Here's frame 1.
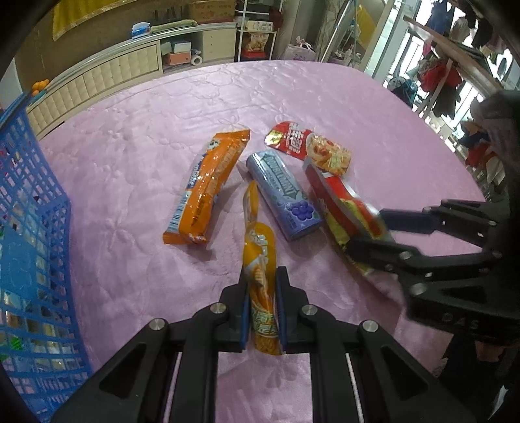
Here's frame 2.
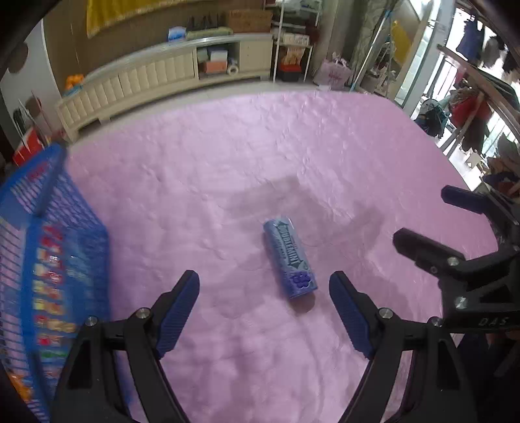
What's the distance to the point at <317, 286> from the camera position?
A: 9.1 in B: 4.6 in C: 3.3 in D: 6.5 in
D
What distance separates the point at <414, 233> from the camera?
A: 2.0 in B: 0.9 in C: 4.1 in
C
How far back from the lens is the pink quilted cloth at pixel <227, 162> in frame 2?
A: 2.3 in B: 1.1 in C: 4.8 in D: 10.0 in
D
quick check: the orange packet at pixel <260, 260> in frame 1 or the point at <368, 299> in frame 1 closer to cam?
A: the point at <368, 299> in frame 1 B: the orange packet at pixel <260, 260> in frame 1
B
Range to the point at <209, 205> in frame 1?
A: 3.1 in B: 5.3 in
B
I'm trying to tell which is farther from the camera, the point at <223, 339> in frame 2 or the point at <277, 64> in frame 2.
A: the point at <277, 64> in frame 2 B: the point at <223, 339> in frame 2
A
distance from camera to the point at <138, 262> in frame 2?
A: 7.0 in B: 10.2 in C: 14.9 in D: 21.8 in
A
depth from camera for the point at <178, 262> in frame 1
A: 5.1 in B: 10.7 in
A
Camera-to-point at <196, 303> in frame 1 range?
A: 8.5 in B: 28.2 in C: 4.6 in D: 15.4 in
C
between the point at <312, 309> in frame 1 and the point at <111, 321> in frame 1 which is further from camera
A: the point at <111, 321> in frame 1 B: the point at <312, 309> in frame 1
A
